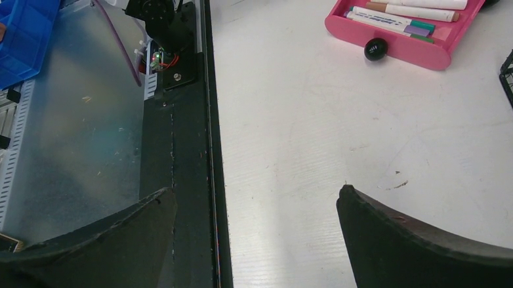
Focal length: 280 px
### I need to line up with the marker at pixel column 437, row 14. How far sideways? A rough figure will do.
Right: 9 in

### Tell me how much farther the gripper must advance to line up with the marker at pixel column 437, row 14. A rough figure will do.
12 in

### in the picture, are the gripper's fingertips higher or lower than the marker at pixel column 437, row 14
Lower

